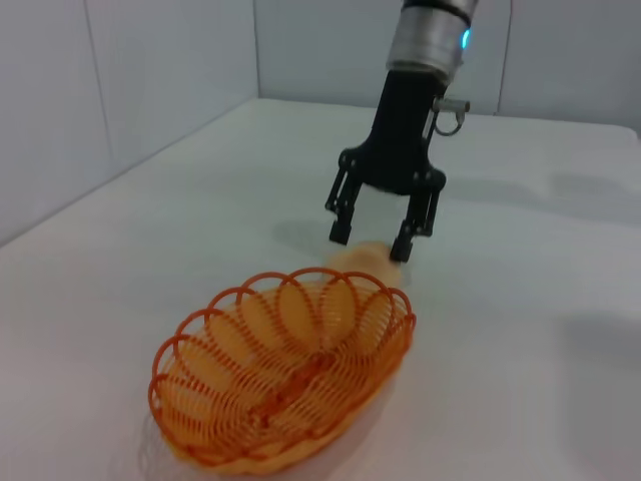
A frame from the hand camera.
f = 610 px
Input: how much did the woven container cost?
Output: Can't tell its price from a photo.
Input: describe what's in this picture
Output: A robot arm with a black two-finger gripper is reaching down near a pale, rounded object on a white surface, with an orange woven basket in front.
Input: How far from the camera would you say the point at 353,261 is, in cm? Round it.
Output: 48
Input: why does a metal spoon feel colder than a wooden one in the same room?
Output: Metal conducts heat away from your hand faster than wood does.
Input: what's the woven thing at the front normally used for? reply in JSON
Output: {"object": "basket", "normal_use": "holding or serving items such as bread or fruit"}
